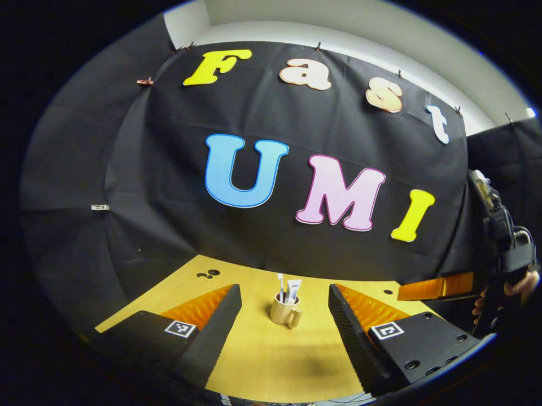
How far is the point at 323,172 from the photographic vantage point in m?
0.672

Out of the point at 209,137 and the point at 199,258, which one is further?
the point at 199,258

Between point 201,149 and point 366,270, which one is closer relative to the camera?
point 201,149

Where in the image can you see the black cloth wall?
(265, 236)

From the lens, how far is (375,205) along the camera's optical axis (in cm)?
68.6

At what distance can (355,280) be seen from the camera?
2.520ft

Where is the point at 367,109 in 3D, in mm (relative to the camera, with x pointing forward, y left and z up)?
(621, -419, 482)

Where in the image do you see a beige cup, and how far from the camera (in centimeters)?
(284, 311), 42.0 centimeters

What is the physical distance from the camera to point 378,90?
1.894ft

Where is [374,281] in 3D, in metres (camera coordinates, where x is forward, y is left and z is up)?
(0.766, -0.545, -0.481)

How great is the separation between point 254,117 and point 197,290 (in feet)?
2.503

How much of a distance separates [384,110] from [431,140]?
30.6 cm

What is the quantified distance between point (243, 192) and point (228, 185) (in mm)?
65

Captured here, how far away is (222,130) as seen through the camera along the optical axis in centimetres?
65.8

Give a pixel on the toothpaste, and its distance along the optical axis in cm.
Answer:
[293, 288], 44.4 cm

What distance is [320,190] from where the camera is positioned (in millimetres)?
686

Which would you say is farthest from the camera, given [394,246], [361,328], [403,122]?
[394,246]

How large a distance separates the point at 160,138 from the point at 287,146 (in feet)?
1.913

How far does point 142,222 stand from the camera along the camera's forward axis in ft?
2.152

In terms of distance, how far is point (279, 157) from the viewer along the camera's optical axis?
0.664 metres

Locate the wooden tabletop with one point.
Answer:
(276, 361)
